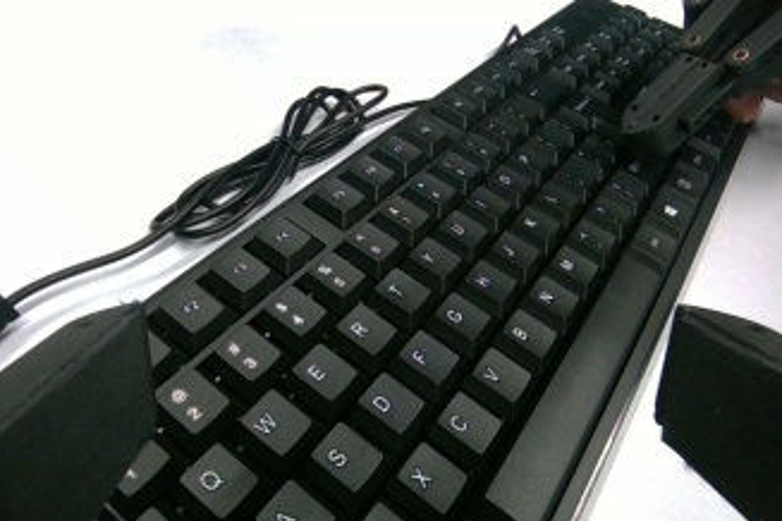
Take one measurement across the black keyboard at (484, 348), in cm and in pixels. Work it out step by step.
Physical span: about 13.0 cm
Edge pixels: (237, 237), (623, 411)
Span in the image = sqrt((623 - 237)^2 + (411 - 237)^2) = 423 px
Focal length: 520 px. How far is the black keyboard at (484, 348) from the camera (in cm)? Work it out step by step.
Distance from the camera = focal length * physical span / span in the image = 520 * 13.0 / 423 = 16.0 cm
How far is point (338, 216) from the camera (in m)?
0.18
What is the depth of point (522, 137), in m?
0.23
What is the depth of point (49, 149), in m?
0.21
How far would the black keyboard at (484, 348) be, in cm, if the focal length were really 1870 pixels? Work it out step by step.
Distance from the camera = focal length * physical span / span in the image = 1870 * 13.0 / 423 = 57.5 cm
